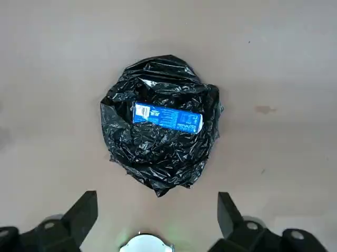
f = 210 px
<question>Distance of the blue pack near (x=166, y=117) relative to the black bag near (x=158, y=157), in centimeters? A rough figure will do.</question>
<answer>15cm</answer>
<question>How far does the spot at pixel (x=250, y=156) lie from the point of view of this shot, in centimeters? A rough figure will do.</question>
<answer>64cm</answer>
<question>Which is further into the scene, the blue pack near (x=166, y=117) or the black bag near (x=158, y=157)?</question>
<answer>The black bag</answer>
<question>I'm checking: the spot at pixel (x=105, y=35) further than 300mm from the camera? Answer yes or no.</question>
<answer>Yes</answer>
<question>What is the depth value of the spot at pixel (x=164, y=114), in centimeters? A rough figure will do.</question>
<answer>53cm</answer>
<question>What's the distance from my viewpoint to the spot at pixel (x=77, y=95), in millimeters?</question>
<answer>576mm</answer>
